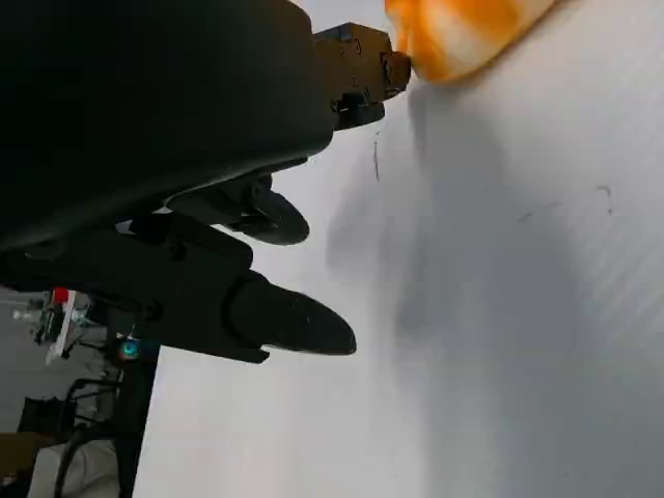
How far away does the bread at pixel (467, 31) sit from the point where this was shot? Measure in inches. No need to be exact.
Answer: 6 inches or so.
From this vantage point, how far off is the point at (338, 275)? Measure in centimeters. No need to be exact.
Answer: About 21 centimeters from the camera.
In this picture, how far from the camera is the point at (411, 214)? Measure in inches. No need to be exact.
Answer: I'd estimate 7 inches.
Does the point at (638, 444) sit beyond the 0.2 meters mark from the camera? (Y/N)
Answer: N
